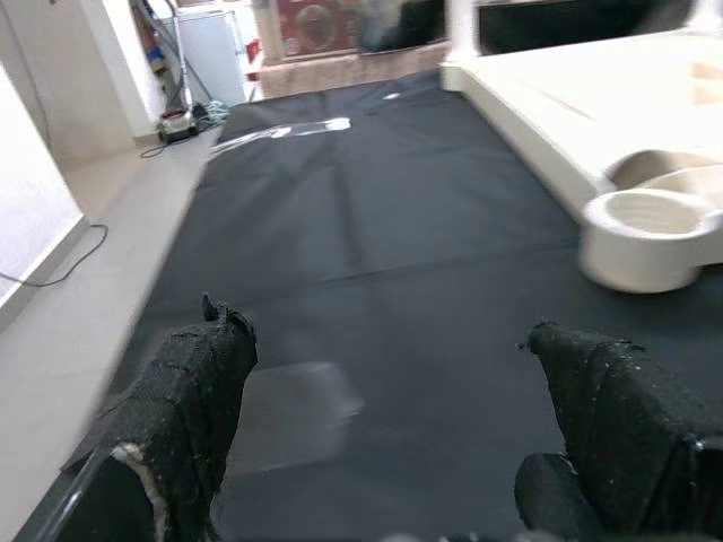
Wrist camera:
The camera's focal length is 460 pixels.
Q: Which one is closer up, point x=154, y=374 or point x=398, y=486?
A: point x=154, y=374
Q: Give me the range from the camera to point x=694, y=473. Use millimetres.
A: 59mm
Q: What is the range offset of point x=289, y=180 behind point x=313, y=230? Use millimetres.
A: 95mm
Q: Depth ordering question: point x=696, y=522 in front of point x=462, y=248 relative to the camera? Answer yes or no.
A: yes
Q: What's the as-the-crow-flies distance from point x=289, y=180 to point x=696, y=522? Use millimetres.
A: 449mm
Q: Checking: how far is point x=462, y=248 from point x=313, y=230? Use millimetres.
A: 123mm
